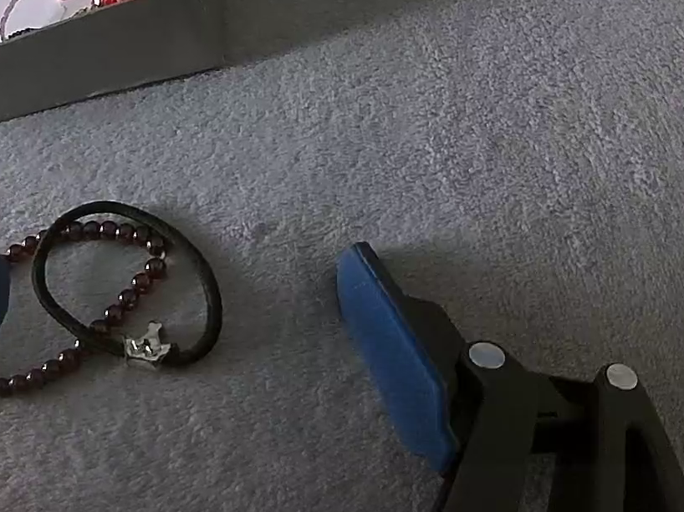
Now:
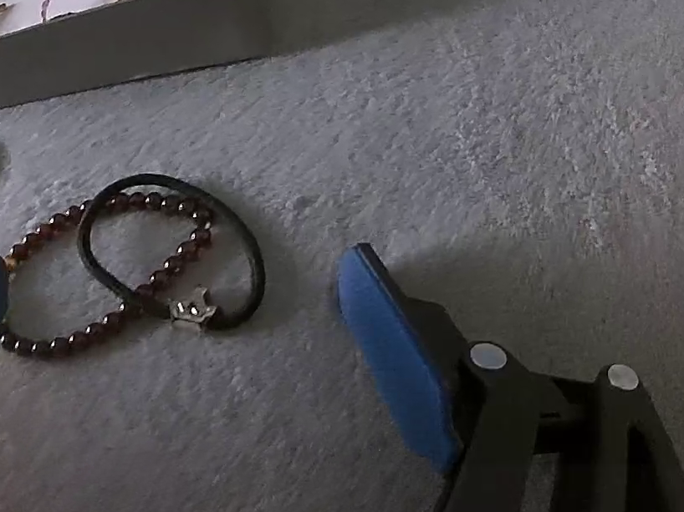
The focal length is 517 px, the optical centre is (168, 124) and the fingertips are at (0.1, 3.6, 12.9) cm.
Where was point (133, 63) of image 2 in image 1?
[89, 79]
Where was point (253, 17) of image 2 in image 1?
[210, 25]
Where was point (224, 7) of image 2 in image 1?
[178, 15]
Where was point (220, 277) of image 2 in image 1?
[175, 312]
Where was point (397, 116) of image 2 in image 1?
[362, 129]
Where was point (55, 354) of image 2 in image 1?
[14, 392]
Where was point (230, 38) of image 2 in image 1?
[186, 49]
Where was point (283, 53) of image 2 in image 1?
[243, 63]
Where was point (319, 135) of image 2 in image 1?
[279, 153]
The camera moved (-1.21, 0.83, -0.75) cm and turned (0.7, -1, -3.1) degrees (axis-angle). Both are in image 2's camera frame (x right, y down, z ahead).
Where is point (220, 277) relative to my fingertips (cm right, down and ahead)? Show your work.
Match in image 1: (175, 312)
Lens distortion: small
Corrected for the turn = (175, 312) rotated by (-0.7, 1, 3.1) degrees = (174, 320)
Shift in x = 174 - 220 = -46 px
Pixels from centre = 174 - 168 = 6 px
Depth = (focal length * move right - pixels from centre * move ahead) / shift = (517 * (-1.21) - 6 * (-0.75)) / (-46) = (-625.57 - (-4.5)) / (-46) = -621.07 / (-46) = 13.5 cm
Right of the camera = (x - centre x) * depth / focal length = (220 - 168) * 13.5 / 517 = 1.4 cm
Down from the camera = (y - centre y) * depth / focal length = (277 - 124) * 13.5 / 517 = 4.0 cm
Offset = (right, down, depth) - fingertips = (1.4, 4.0, 13.5) - (0.1, 3.6, 12.9) = (1.3, 0.4, 0.6) cm
Between the fingers? yes
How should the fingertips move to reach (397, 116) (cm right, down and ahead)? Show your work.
Match in image 1: (362, 129)
Lens distortion: significant, but it mostly cancels in the depth
Corrected for the turn = (362, 129) rotated by (-0.7, 1, 3.1) degrees = (372, 146)
Shift in y = 146 - 116 = 30 px
Pixels from centre = 146 - 124 = 22 px
Depth = (focal length * move down - pixels from centre * move ahead) / shift = (517 * 0.83 - 22 * (-0.75)) / 30 = (429.11 - (-16.5)) / 30 = 445.61 / 30 = 14.9 cm
Right of the camera: about 7.1 cm
Down from the camera: about -0.2 cm
Offset = (right, down, depth) - fingertips = (7.1, -0.2, 14.9) - (0.1, 3.6, 12.9) = (7.0, -3.8, 2.0) cm
Between the fingers? no
